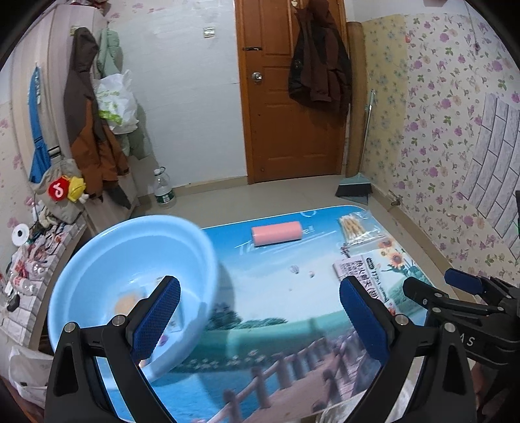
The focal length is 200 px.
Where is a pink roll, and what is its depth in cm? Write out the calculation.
Location: (280, 232)
Endpoints: (252, 237), (302, 230)
Span in the image = √((302 − 252)² + (237 − 230)²) = 50 px
Actual span ≈ 8.9 cm
Depth = focal length × actual span / span in the image = 200 × 8.9 / 50 = 35.6 cm
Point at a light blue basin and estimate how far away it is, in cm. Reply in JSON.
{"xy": [123, 260], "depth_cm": 27.2}
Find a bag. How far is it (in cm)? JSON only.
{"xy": [116, 100], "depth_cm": 70.4}
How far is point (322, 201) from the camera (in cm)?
145.7
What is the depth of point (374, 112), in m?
1.209
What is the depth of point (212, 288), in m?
0.175
